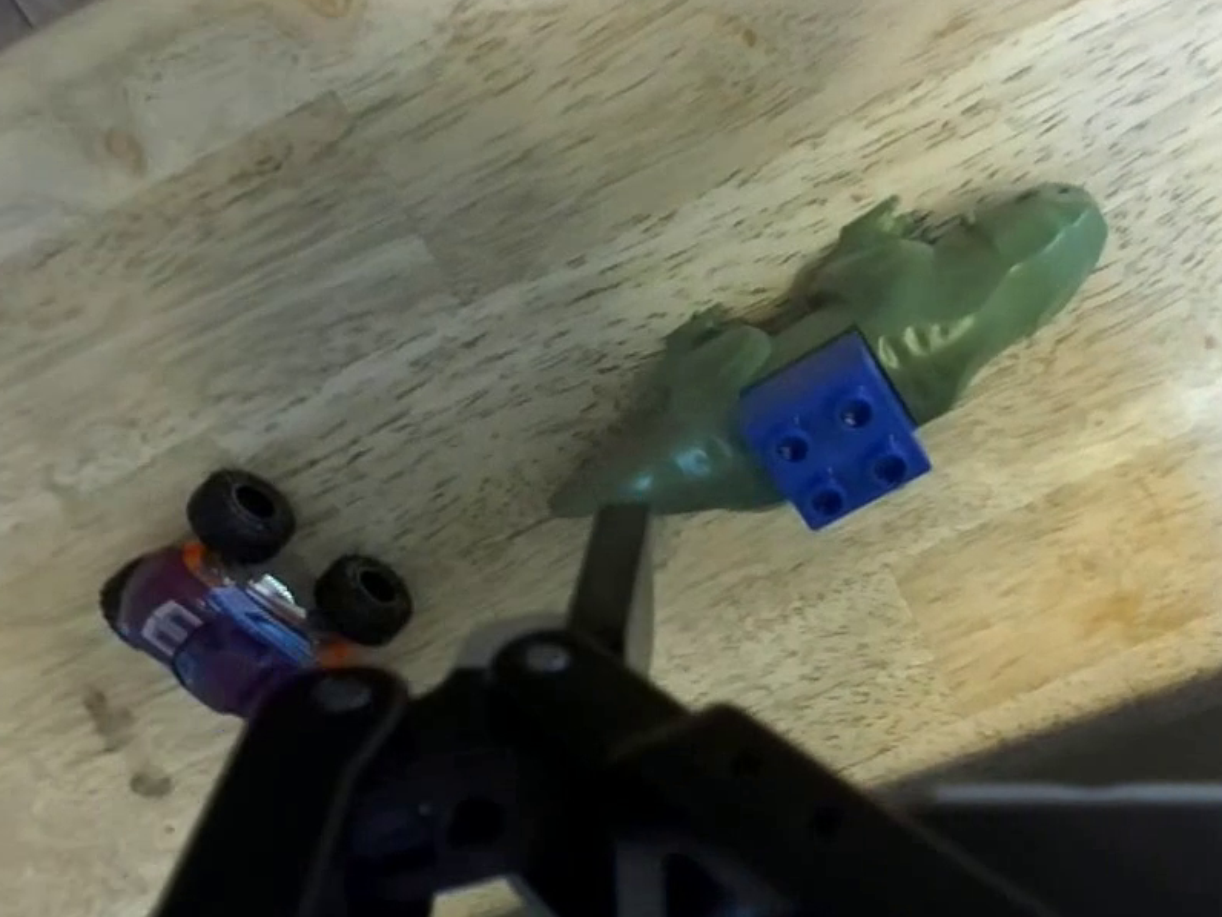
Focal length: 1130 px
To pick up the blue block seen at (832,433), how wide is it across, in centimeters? 3.4
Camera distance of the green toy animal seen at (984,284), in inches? 10.4
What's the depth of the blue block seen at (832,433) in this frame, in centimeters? 24.7
